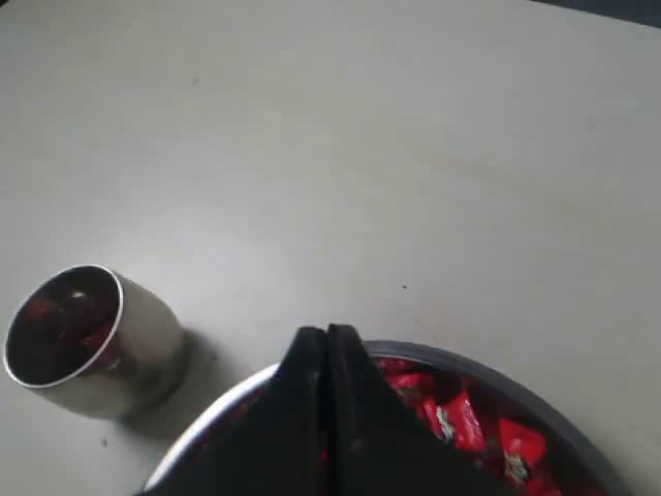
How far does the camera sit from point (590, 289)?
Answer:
0.279 m
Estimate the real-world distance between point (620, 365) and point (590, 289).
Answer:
0.042 m
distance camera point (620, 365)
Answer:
0.255 m
